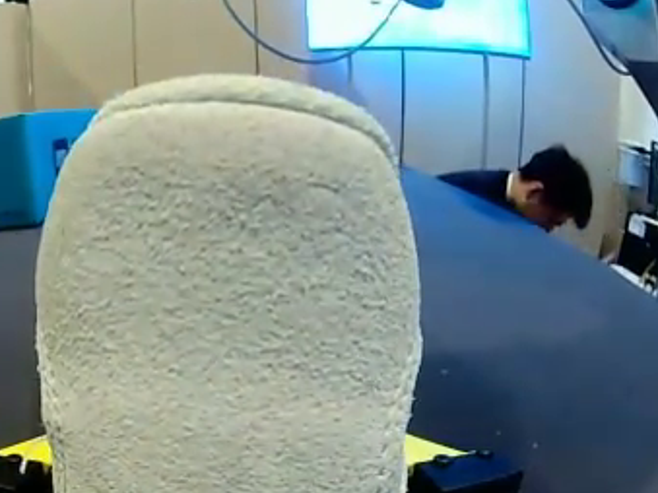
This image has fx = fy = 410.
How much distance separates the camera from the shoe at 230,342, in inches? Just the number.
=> 1.9
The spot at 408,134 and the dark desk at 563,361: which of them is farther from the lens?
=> spot at 408,134
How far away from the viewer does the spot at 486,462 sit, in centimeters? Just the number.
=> 7.5
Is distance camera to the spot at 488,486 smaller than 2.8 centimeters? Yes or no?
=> No
